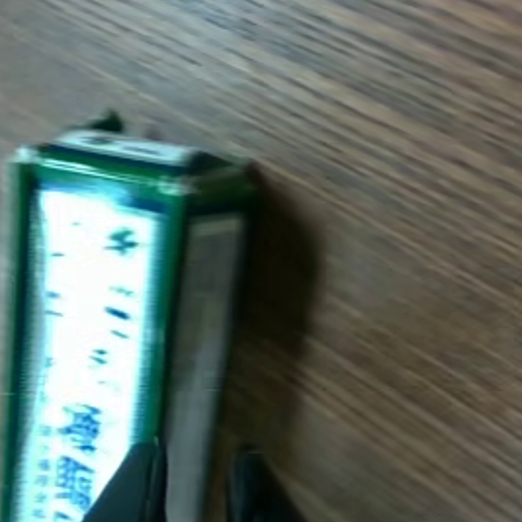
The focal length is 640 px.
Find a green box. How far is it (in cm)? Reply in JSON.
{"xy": [130, 206], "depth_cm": 9.5}
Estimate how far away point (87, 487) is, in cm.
10.9
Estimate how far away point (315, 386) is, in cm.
11.1
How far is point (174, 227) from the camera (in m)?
0.09
